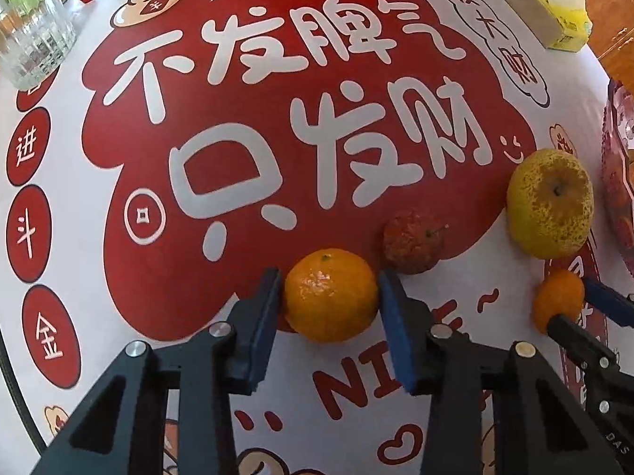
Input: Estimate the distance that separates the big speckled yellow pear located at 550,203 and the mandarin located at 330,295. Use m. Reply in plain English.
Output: Measured point to point, the big speckled yellow pear located at 550,203 and the mandarin located at 330,295 are 0.134 m apart.
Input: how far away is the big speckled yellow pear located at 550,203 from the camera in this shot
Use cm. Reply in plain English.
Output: The camera is separated from the big speckled yellow pear located at 550,203 by 12.9 cm.
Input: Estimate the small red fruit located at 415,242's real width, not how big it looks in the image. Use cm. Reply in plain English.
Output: The true width of the small red fruit located at 415,242 is 3.0 cm.
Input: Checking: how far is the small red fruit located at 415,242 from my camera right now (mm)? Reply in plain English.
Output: The distance between the lens and the small red fruit located at 415,242 is 127 mm.
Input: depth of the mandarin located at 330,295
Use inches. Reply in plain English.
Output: Relative to the camera, the mandarin located at 330,295 sits at a depth of 4.1 in.
